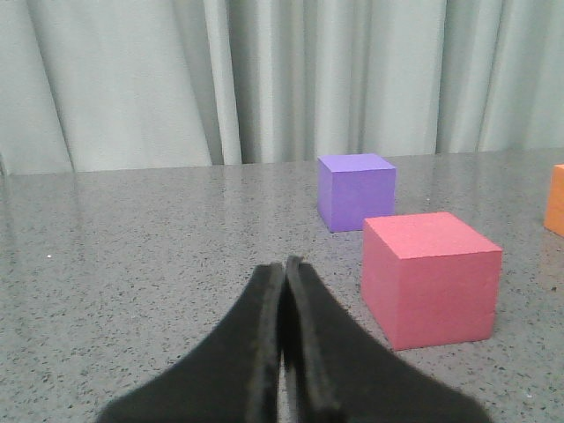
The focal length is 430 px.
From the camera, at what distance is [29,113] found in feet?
1.94

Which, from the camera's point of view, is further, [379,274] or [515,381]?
[379,274]

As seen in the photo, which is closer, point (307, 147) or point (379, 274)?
point (379, 274)

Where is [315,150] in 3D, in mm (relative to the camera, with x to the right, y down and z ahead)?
(52, -65, 679)

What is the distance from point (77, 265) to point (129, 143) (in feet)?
1.01

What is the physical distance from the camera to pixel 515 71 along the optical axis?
66.9cm

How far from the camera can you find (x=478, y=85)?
26.05 inches

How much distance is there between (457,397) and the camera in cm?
6.1

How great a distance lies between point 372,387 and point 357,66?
2.096ft

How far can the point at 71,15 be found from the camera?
0.57m

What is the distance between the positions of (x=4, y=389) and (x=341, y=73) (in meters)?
0.54

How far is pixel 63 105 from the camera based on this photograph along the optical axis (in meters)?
0.61

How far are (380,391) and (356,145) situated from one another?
25.80 inches

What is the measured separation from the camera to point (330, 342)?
0.08 metres

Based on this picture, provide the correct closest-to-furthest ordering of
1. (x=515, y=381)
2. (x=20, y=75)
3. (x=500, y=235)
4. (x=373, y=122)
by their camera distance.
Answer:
(x=515, y=381), (x=500, y=235), (x=20, y=75), (x=373, y=122)

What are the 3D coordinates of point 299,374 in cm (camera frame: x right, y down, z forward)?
(0.3, 3.4, 8.2)

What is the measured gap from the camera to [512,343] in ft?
0.84

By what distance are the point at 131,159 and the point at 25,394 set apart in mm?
449

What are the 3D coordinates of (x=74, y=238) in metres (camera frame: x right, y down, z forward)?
(-0.195, 0.044, 0.408)

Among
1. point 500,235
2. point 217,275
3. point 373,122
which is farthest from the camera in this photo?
point 373,122

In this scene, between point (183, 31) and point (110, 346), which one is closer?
point (110, 346)

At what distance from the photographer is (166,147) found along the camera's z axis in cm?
63.7

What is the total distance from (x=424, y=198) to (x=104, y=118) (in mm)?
446
